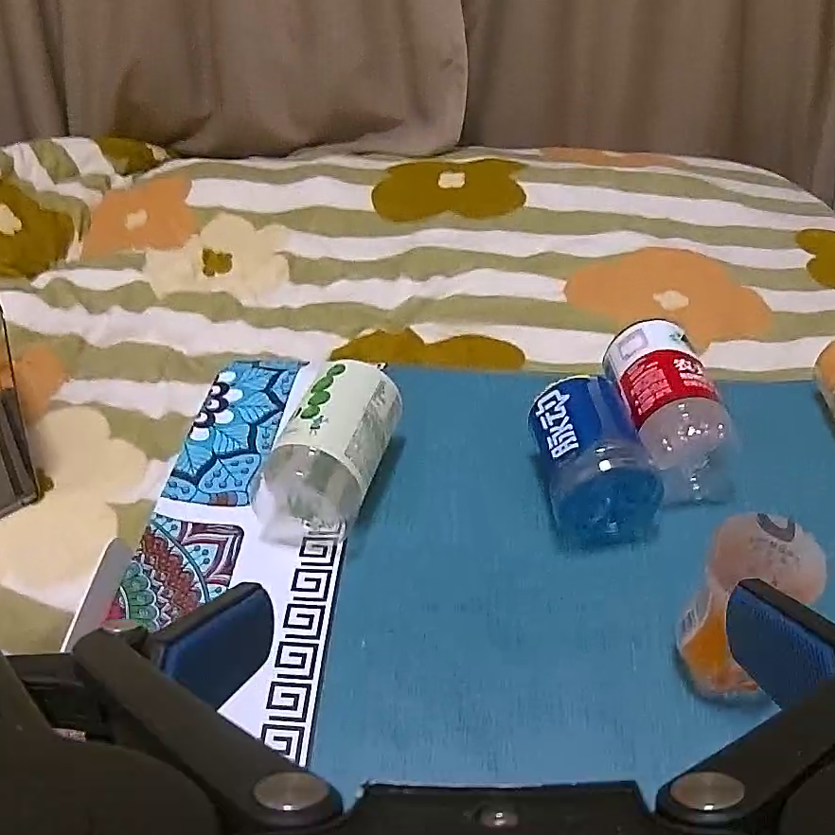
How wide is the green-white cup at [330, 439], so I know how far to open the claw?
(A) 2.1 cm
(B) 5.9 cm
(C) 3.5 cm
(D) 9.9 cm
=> B
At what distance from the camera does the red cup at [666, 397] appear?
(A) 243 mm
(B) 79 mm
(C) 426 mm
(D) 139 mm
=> C
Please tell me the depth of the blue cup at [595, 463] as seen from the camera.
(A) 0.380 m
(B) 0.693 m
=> A
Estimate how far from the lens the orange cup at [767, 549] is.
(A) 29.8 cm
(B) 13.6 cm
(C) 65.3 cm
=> A
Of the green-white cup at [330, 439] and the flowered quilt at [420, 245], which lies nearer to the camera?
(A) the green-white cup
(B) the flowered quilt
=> A
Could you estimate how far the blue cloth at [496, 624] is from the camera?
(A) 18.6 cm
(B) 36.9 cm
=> B
